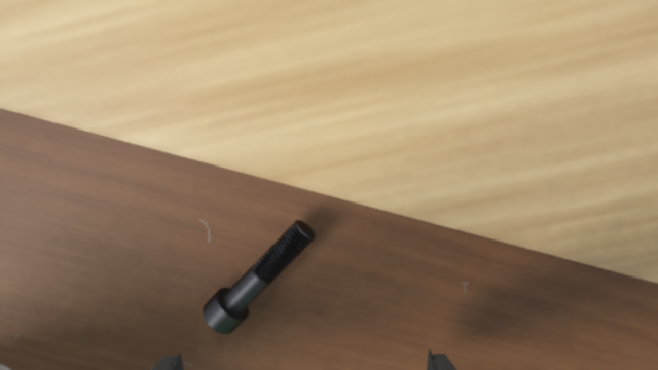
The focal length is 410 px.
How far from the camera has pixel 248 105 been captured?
0.385ft

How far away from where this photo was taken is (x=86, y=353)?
5.59 inches

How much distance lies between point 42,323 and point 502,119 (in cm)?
16.0

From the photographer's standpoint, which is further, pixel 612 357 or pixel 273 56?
pixel 612 357

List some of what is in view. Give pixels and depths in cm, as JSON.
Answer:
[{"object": "bolt", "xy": [256, 280], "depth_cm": 12.2}]

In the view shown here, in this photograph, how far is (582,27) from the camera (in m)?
0.110

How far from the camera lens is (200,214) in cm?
12.7

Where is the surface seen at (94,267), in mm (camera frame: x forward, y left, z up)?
(132, 75, -26)

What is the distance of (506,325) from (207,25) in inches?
5.12

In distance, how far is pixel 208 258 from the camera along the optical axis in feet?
0.430

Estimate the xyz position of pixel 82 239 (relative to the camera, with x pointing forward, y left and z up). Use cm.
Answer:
(13.0, 7.7, -1.7)

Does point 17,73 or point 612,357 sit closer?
point 17,73

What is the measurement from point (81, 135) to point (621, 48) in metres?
0.152

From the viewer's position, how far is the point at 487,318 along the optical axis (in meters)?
0.136

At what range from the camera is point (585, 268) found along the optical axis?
0.427ft

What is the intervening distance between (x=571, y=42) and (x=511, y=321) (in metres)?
0.087

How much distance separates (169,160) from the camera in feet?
0.400
